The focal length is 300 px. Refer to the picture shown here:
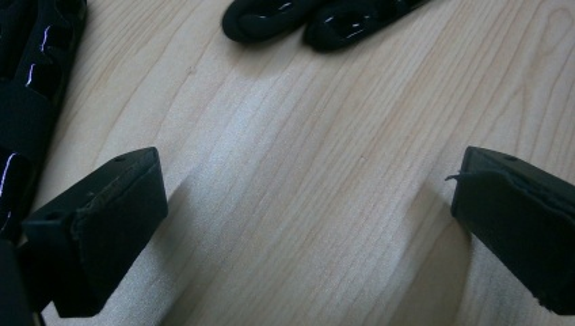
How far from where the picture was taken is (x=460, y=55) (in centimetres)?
12.2

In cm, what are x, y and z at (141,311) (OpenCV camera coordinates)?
(-4.2, 4.3, 8.5)

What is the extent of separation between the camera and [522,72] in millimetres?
119

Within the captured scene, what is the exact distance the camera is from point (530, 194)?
0.062 metres

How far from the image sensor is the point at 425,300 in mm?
86

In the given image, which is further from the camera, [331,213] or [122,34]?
[122,34]

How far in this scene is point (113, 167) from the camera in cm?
7.1

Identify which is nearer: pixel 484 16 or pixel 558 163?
pixel 558 163

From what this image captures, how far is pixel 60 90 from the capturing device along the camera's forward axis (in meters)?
0.109

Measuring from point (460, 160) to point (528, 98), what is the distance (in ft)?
0.139

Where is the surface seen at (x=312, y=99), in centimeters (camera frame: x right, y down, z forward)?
(1.0, -2.4, 11.3)

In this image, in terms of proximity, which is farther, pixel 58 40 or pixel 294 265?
pixel 58 40

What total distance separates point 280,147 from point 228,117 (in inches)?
0.90

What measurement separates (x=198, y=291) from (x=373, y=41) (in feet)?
0.379

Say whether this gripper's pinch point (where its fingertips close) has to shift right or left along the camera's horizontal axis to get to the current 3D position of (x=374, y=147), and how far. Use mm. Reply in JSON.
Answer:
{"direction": "right", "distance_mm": 21}

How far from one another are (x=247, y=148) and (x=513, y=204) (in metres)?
0.077

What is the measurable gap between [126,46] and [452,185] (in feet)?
0.452

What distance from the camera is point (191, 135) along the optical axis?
107mm

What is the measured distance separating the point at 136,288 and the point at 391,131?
0.099 metres

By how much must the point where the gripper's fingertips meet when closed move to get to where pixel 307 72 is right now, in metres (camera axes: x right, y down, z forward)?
(-0.002, -0.038, 0.006)

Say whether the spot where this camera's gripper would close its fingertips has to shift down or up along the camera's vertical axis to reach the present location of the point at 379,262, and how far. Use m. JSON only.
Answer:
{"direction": "down", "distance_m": 0.029}

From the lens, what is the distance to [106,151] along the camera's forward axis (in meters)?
0.104

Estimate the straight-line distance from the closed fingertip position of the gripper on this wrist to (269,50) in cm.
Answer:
5.3

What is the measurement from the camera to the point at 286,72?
0.386 feet

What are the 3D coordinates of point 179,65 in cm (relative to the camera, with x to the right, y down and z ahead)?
(-4.4, -3.9, 11.9)
